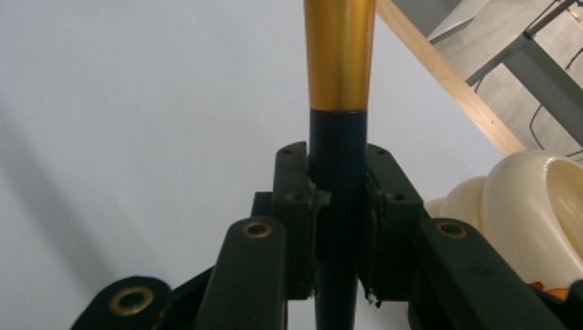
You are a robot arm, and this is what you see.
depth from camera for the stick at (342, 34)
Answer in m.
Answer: About 0.073 m.
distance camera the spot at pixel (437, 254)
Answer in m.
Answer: 0.064 m from the camera.
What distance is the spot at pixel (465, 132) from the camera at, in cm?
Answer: 35.5 cm or so.
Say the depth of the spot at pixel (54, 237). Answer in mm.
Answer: The camera is 161 mm from the spot at pixel (54, 237).
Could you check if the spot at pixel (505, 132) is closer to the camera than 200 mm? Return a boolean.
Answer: false
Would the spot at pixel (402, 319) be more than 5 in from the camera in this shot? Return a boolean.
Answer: true
